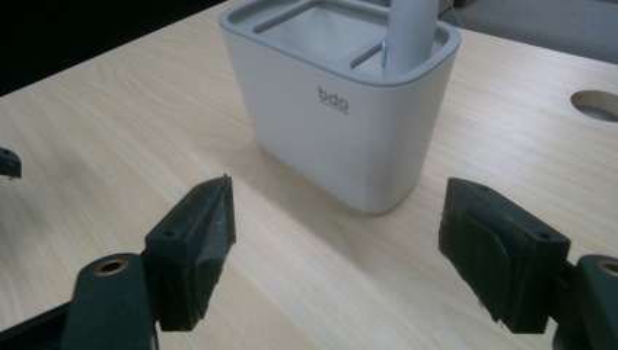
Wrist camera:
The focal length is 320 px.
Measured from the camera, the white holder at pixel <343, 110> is 16.7 cm away.
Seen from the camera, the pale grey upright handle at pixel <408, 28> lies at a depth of 15.1 cm.
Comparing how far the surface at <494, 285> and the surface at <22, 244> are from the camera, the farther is the surface at <22, 244>.
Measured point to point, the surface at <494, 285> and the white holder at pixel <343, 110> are 11.3 cm apart.
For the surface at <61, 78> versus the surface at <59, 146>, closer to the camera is the surface at <59, 146>.
